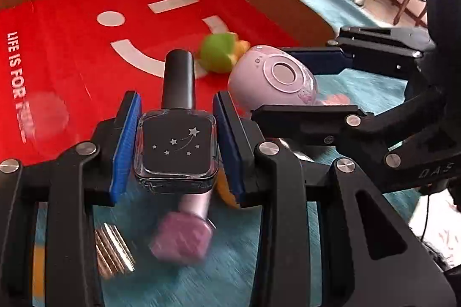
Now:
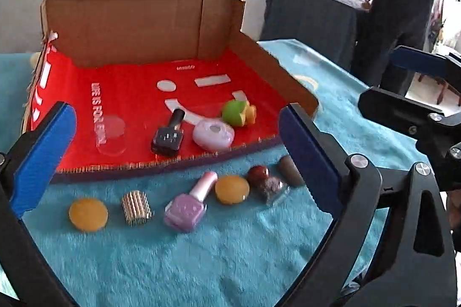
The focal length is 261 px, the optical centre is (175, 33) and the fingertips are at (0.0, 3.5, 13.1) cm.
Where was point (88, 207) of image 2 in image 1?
[36, 261]
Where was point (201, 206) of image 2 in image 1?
[204, 227]
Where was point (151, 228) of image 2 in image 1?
[138, 271]
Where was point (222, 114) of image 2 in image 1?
[200, 56]
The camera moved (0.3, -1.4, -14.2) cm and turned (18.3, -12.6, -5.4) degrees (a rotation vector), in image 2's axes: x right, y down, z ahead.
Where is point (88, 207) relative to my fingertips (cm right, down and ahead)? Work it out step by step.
In image 1: (36, 261)
Lens distortion: too large to triangulate
Estimated depth ~ 20.8 cm
Right of the camera ~ -8.7 cm
Down from the camera ~ 17.4 cm
Offset = (right, down, depth) - fingertips = (-8.7, 17.4, 20.8) - (0.0, 3.5, 13.1) = (-8.7, 13.9, 7.7) cm
Between the fingers? no
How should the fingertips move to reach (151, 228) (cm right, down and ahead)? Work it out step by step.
In image 1: (138, 271)
Lens distortion: too large to triangulate
Estimated depth ~ 21.0 cm
Right of the camera ~ -2.4 cm
Down from the camera ~ 19.8 cm
Offset = (right, down, depth) - fingertips = (-2.4, 19.8, 21.0) - (0.0, 3.5, 13.1) = (-2.4, 16.3, 7.9) cm
Between the fingers? no
